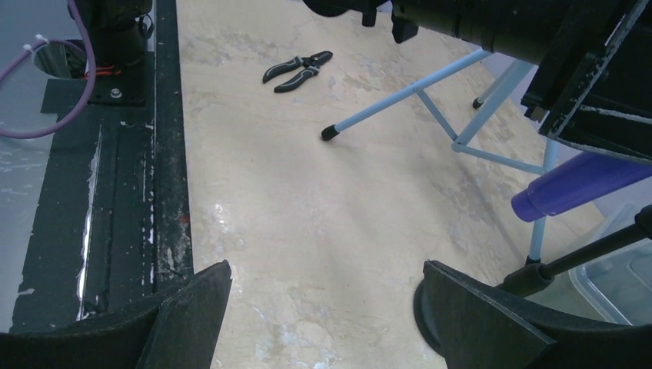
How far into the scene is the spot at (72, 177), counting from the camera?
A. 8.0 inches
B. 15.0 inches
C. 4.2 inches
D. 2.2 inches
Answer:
B
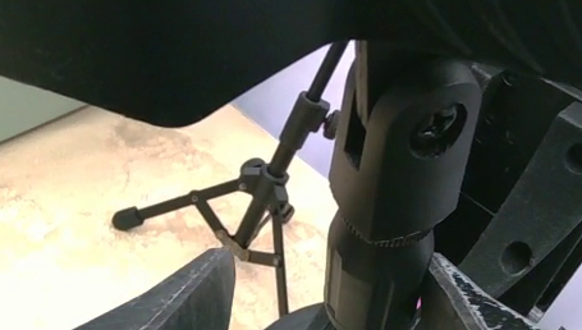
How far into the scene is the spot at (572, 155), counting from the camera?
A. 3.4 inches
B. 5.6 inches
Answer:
B
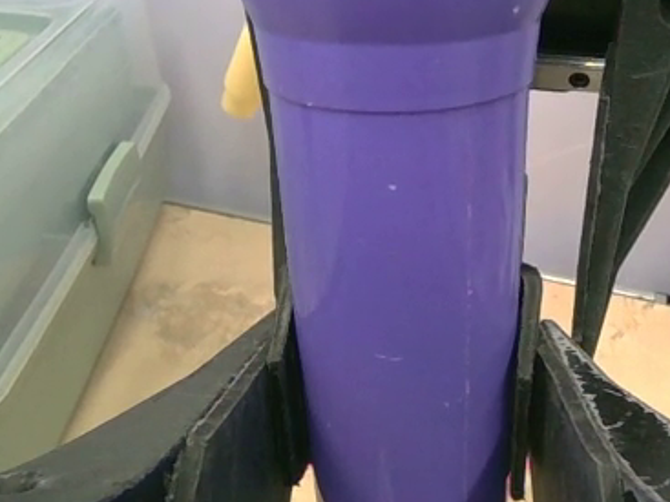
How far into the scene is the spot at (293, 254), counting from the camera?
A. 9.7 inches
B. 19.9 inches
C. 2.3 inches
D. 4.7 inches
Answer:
D
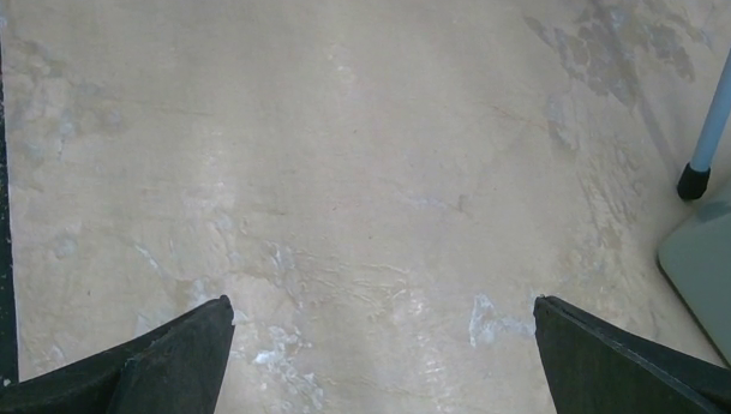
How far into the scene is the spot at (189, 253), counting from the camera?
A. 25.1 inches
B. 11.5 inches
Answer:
B
